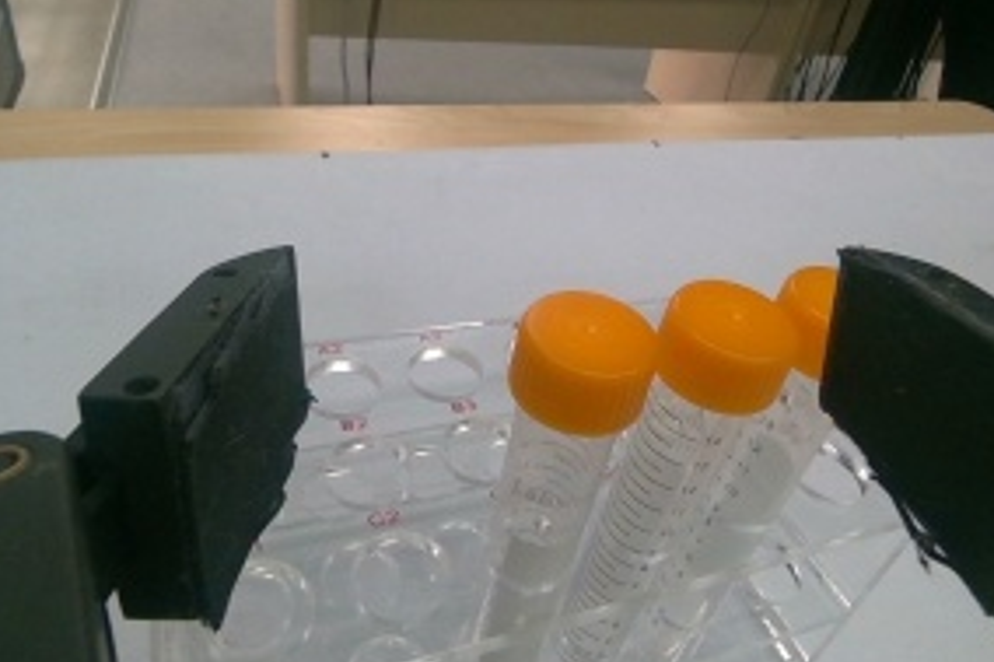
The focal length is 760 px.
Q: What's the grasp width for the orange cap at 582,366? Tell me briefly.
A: I'd say 19 millimeters.
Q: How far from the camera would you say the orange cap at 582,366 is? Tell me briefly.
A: It's about 105 millimeters away.
